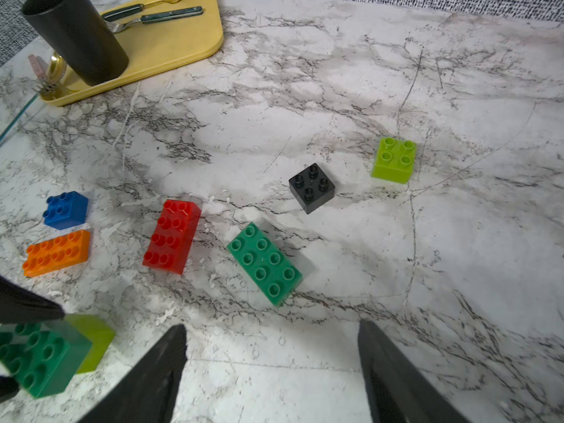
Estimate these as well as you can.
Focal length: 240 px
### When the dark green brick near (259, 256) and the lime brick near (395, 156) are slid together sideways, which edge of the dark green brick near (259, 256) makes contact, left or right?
right

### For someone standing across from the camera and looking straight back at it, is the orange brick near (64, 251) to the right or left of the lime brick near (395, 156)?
right

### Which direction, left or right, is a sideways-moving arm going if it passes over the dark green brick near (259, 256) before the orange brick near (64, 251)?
left

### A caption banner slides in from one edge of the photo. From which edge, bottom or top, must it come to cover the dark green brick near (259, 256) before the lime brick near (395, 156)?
bottom

